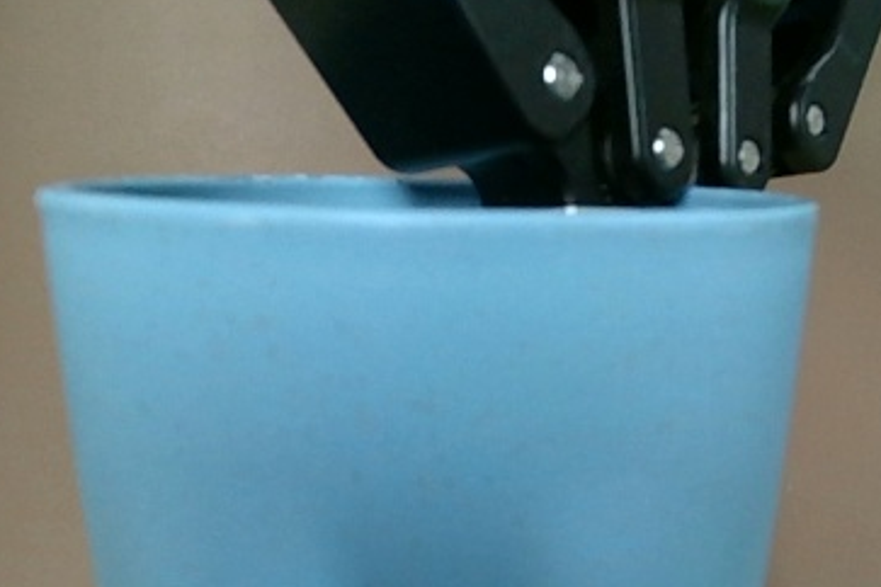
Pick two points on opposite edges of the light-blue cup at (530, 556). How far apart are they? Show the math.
True size ≈ 6.7 cm
Edges: (93, 556), (768, 556)
Size in the image = 768 − 93 = 675 px
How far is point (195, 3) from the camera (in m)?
0.676
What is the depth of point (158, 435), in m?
0.077
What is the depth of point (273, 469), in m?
0.074
